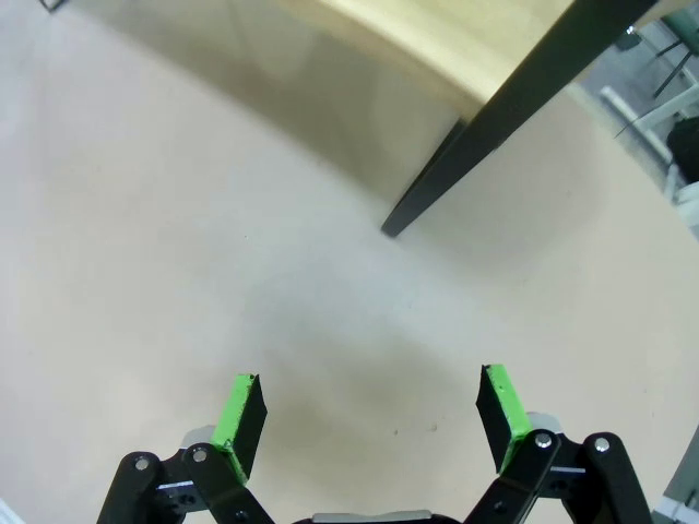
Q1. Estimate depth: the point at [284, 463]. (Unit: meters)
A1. ~0.231 meters

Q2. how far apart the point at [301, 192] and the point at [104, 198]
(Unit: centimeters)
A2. ~14.3 centimeters

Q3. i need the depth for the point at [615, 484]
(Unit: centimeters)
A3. ~7.0 centimeters

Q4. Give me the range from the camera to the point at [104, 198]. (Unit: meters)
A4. ~0.236 meters

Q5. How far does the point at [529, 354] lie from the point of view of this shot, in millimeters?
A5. ~257 millimeters

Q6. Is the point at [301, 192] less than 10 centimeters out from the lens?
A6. nope

